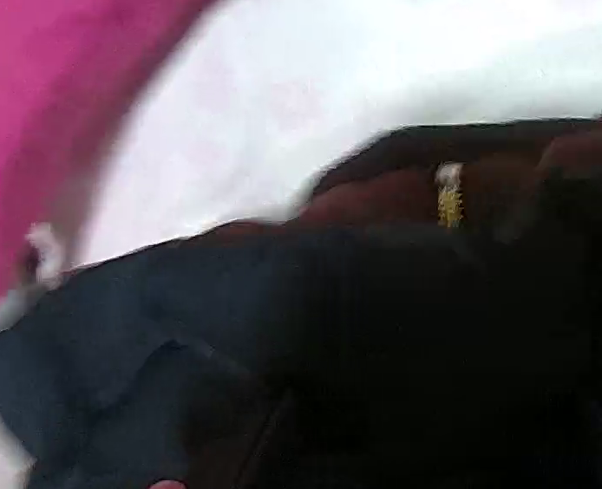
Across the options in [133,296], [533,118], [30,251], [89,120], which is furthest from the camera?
[30,251]

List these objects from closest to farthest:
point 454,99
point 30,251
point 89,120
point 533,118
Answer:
point 533,118, point 454,99, point 89,120, point 30,251

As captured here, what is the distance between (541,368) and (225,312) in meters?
0.078

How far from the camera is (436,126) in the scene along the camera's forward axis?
21.3 cm

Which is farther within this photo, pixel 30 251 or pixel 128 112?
pixel 30 251

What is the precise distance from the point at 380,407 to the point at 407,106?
0.562 ft

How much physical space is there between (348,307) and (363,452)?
35 millimetres

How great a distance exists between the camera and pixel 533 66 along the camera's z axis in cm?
21.4

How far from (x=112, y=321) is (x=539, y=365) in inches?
4.81

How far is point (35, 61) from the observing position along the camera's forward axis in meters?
0.275

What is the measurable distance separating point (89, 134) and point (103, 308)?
0.841 feet

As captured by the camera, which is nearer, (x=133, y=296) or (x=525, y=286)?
(x=525, y=286)

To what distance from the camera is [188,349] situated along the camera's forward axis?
0.473 feet

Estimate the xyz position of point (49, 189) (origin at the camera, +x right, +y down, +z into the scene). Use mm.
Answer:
(-187, -39, 358)

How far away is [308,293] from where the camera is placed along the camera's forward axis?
5.02 inches

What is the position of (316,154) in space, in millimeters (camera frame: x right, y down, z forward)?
(7, -46, 276)

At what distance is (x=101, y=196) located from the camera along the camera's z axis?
41.0 centimetres

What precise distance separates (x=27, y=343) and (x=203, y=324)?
8.3 centimetres

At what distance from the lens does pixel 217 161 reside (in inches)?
12.99

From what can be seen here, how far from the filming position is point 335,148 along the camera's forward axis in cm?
26.8

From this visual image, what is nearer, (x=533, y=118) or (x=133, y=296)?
(x=133, y=296)

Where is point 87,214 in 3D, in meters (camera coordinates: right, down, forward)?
(-0.183, -0.025, 0.427)

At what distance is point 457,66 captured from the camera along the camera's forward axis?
24.3 cm
